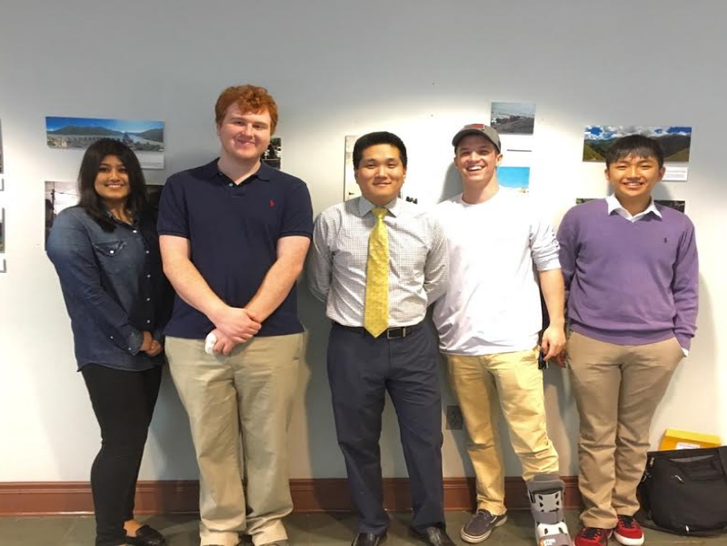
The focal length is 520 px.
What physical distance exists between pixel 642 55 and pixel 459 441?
1938 mm

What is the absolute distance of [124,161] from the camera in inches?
77.3

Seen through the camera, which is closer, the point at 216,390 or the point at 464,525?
the point at 216,390

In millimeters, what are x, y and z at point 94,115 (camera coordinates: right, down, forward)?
(-1133, -666, 2208)

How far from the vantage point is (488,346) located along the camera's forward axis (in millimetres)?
2126

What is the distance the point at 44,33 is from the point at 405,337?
6.37 feet

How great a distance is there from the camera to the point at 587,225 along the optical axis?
84.7 inches

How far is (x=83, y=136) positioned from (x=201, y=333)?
3.41 feet

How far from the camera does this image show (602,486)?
7.20ft

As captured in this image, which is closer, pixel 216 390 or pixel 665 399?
pixel 216 390

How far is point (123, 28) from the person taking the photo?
7.16ft

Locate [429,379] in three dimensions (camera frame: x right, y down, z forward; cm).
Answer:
(26, 42, 204)

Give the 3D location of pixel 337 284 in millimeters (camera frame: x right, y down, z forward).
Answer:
(-103, 45, 2061)

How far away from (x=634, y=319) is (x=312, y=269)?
1.33 m

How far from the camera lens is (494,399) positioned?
2.33 meters

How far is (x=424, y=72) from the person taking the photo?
224cm

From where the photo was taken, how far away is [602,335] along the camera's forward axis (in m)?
2.14

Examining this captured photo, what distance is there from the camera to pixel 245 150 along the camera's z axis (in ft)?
6.13

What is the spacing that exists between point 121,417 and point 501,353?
4.90 feet

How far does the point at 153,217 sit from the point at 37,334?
31.7 inches
